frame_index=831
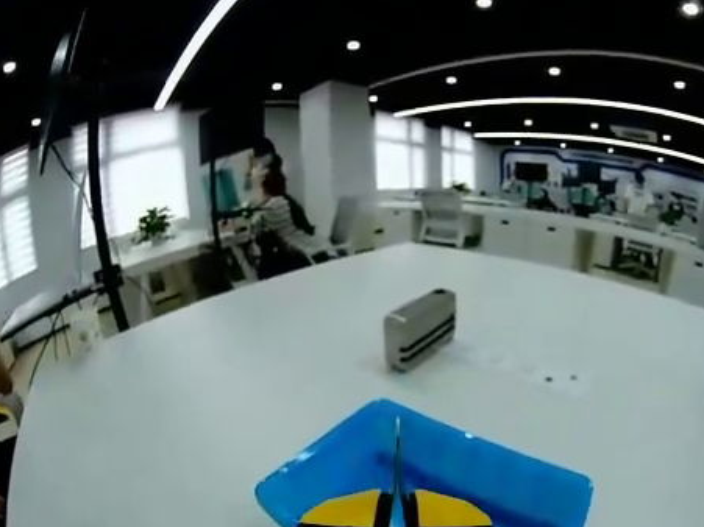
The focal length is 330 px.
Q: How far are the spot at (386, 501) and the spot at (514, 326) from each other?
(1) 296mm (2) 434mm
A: (2) 434mm
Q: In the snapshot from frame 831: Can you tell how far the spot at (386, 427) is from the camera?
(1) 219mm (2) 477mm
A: (1) 219mm
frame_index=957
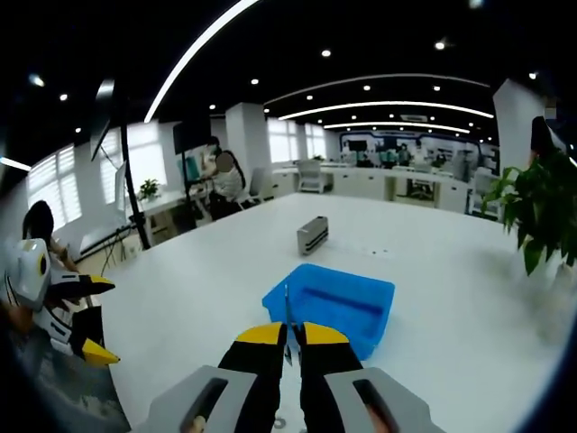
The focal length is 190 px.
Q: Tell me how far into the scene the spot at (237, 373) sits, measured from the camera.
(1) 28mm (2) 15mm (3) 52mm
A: (3) 52mm
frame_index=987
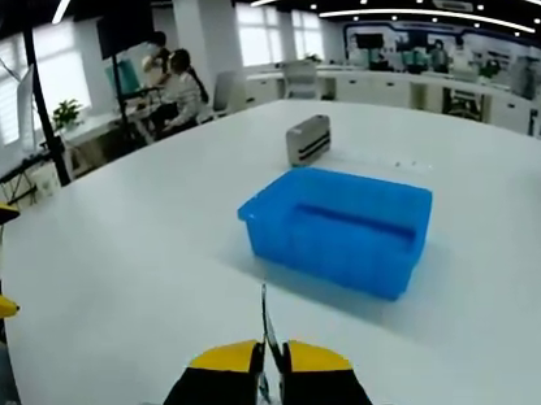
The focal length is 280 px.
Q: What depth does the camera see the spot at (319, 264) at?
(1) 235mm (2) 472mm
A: (1) 235mm
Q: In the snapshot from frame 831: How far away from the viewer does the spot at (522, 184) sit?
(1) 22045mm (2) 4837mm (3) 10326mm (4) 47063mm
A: (2) 4837mm
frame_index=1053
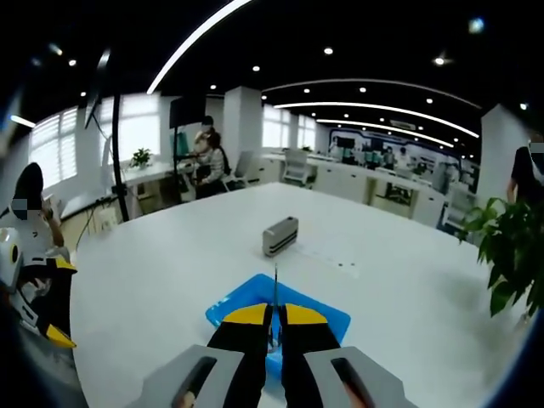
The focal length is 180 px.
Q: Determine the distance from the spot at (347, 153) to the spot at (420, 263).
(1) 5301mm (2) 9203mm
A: (1) 5301mm
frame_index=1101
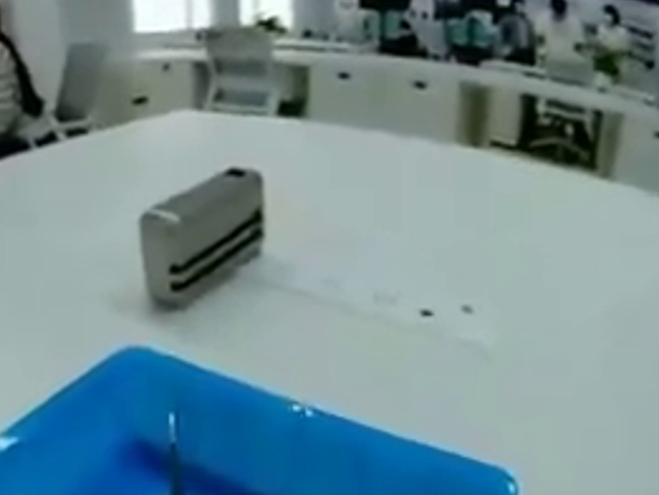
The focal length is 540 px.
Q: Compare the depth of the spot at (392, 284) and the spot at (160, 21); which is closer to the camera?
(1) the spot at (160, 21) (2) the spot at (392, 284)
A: (2) the spot at (392, 284)
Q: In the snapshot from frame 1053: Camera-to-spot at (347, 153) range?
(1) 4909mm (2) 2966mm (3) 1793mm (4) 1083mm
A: (1) 4909mm
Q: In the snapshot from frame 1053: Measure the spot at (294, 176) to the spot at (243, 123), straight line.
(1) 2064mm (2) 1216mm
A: (1) 2064mm
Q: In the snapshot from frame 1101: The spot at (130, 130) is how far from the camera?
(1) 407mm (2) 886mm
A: (2) 886mm
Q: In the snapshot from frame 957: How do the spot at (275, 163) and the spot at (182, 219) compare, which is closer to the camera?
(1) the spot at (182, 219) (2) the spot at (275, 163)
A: (1) the spot at (182, 219)
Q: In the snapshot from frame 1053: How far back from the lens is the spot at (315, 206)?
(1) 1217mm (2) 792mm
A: (2) 792mm
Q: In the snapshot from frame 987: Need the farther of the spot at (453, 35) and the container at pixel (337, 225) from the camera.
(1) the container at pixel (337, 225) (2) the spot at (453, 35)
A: (2) the spot at (453, 35)
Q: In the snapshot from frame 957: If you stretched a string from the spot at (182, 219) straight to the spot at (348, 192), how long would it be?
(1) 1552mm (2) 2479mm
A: (2) 2479mm
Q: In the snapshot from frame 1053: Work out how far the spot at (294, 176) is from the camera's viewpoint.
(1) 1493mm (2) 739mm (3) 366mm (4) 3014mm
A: (4) 3014mm
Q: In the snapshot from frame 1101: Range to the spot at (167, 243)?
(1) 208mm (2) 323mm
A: (2) 323mm
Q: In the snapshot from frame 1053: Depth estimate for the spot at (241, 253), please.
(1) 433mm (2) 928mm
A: (1) 433mm
